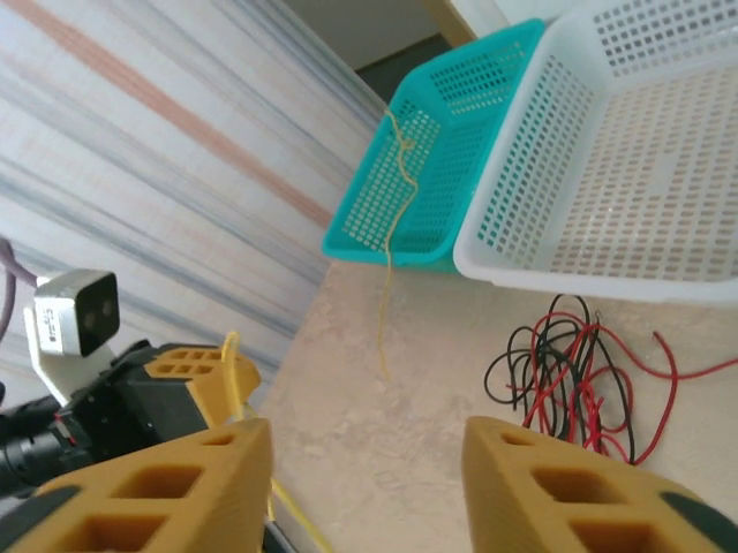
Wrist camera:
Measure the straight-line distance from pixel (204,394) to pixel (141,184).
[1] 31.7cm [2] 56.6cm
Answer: [2]
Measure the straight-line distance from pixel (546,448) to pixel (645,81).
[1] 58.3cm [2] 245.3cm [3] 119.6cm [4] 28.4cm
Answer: [1]
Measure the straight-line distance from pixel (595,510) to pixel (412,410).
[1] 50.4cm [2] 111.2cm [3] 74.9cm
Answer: [1]
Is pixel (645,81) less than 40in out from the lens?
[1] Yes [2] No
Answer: [1]
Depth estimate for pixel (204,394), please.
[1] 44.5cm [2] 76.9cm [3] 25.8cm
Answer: [3]
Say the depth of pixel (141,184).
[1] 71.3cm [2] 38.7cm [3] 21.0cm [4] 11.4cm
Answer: [1]
